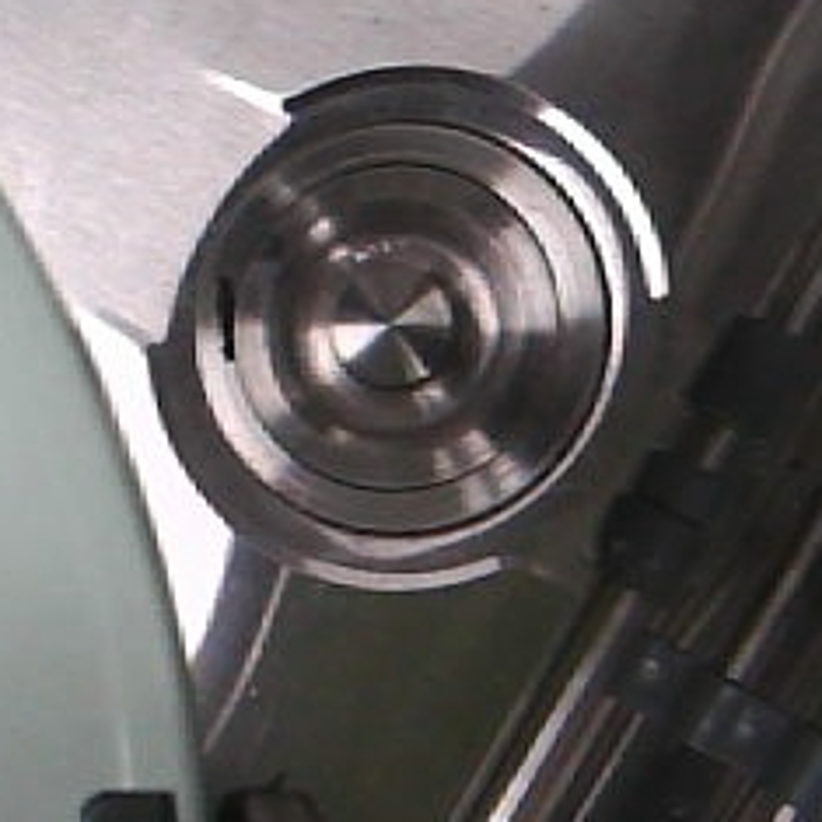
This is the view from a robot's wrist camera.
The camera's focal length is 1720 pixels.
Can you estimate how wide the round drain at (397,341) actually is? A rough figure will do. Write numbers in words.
Four inches.
